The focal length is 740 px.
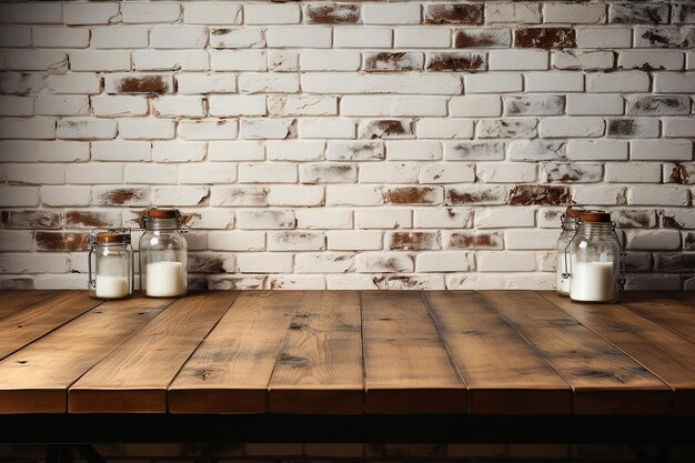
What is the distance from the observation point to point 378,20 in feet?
7.64

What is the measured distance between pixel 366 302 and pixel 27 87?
4.17 ft

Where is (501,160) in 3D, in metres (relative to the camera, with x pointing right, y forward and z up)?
(0.49, 2.35, 0.23)

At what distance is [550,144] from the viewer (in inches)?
92.4

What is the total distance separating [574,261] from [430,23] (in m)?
0.86

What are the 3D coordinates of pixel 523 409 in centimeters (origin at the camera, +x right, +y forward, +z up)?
(30, 127, -31)

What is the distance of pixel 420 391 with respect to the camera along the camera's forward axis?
1274mm

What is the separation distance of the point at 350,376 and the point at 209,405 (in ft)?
0.84

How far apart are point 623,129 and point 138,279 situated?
1622 mm

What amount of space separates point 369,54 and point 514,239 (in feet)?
2.45

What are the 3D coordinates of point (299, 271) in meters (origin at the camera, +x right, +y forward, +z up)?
(-0.16, 2.38, -0.13)

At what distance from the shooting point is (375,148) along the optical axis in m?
2.35

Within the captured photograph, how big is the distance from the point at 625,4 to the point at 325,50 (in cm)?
95

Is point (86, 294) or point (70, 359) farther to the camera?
point (86, 294)

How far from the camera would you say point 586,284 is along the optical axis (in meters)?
2.11

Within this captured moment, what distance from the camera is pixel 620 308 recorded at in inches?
80.5

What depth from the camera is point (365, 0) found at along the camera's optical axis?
2328 mm

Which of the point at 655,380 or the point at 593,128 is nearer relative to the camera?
the point at 655,380

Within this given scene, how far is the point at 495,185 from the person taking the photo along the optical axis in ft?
7.73

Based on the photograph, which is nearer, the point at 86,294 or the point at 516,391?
the point at 516,391

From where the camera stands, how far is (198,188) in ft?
7.75
